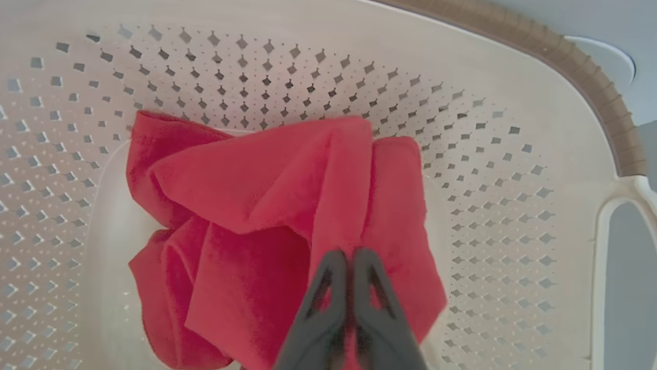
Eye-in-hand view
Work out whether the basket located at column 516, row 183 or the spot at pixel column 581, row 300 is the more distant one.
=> Farther: the basket located at column 516, row 183
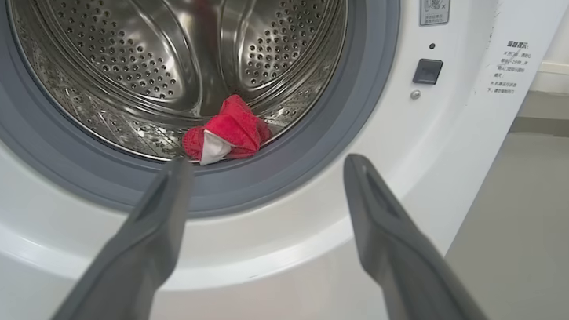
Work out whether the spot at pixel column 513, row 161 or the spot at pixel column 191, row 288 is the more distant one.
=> Farther: the spot at pixel column 513, row 161
